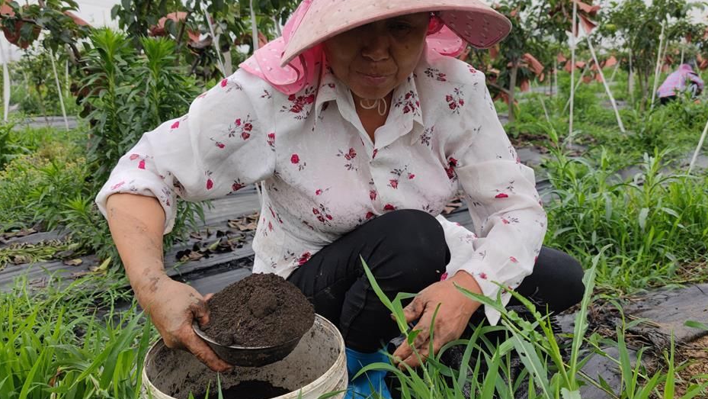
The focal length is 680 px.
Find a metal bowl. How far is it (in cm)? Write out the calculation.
Pixel: (248, 351)
Opposite edges: (191, 328), (292, 350)
Size in pixels = √((292 - 191)² + (350 - 328)²) = 103 px
True size ≈ 14.2 cm
Depth = focal length × true size / size in pixels = 680 × 14.2 / 103 = 93.7 cm
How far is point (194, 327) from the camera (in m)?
0.96
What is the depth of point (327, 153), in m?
1.20
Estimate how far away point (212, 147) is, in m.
1.10
